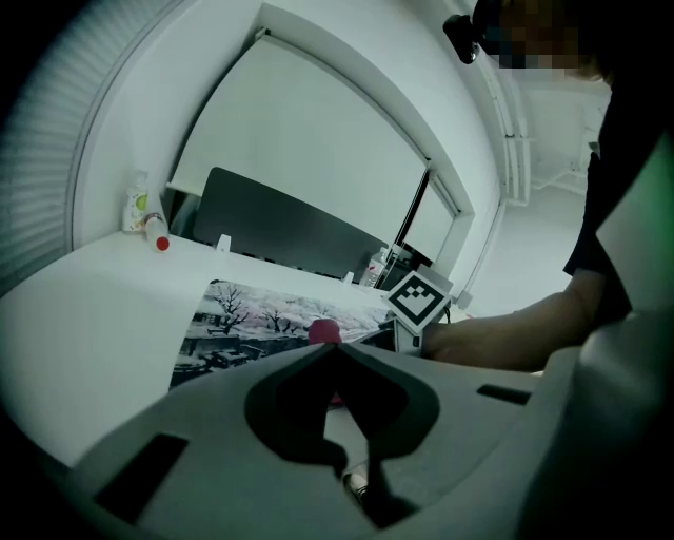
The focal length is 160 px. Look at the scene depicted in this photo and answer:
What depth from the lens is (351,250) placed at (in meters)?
0.692

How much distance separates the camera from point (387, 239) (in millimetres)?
1053

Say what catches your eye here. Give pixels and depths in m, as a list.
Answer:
- cloth (324, 331): 0.241 m

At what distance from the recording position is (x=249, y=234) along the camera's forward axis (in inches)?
19.06

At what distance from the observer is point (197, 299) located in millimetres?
234

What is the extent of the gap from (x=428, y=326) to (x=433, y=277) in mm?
1156

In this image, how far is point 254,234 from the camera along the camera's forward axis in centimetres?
49.2

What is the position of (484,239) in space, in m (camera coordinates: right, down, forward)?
(2.220, -0.423, 1.866)

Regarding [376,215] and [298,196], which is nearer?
[298,196]

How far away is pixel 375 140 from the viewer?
0.726m

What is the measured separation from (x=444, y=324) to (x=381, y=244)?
2.038 feet

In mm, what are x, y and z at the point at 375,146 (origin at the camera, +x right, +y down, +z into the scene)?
(210, -673, 739)

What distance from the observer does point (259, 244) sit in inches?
20.20

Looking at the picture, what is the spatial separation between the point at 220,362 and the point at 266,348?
0.243ft

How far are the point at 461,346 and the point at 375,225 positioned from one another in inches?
35.13

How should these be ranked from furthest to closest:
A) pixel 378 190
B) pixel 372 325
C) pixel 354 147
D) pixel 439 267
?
pixel 439 267
pixel 378 190
pixel 354 147
pixel 372 325

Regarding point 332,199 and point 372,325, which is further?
point 332,199

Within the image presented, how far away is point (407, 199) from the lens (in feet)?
3.289
